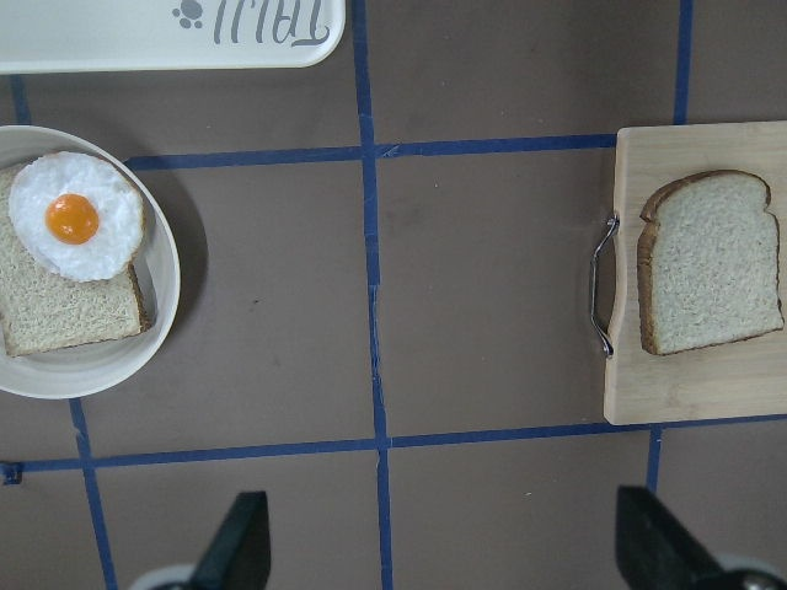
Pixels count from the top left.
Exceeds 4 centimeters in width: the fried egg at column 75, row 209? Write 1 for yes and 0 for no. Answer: 1
